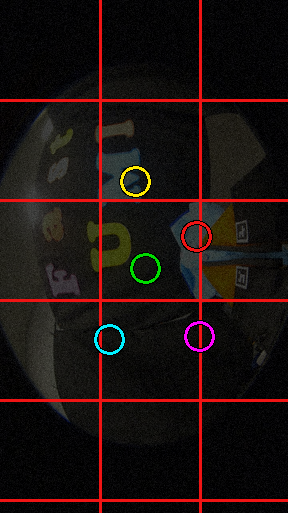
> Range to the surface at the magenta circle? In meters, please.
Roughly 0.788 m from the viewpoint.
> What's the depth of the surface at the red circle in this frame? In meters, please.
Roughly 0.146 m.
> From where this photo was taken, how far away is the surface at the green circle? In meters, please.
It's roughly 0.895 m from the lens.
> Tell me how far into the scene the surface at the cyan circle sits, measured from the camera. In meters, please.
I'd estimate 0.793 m.
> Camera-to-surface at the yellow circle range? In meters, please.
The camera is 0.727 m from the surface at the yellow circle.
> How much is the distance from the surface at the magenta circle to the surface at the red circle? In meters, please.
Around 0.990 m.
